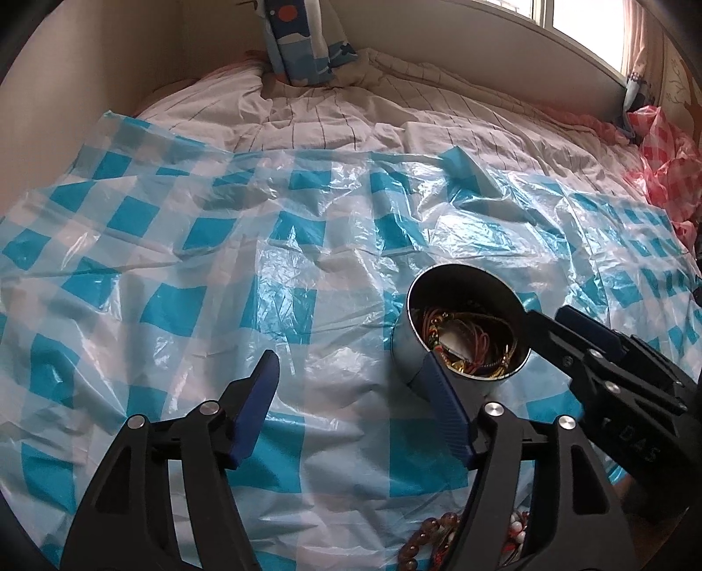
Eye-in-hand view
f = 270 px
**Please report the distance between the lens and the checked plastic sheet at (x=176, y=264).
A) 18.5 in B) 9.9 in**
B)

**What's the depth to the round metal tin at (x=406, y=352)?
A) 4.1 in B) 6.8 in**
B)

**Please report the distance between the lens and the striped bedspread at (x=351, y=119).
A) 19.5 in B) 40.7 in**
A)

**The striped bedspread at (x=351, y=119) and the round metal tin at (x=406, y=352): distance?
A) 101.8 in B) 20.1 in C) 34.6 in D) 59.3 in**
B)

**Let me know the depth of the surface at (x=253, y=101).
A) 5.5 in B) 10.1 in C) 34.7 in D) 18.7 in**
D)

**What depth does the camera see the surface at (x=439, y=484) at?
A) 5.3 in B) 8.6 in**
A)

